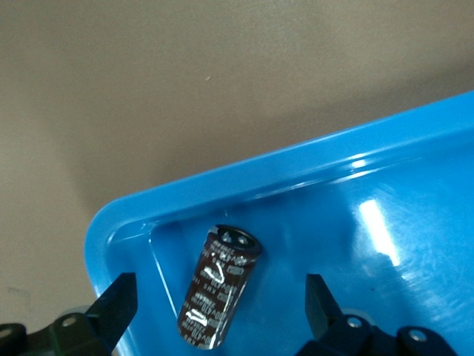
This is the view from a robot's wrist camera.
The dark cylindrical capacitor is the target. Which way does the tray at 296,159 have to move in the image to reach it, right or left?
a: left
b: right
a: left
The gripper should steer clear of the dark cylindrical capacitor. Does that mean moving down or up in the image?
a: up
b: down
b: down
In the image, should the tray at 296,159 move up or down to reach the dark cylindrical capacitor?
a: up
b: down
b: down
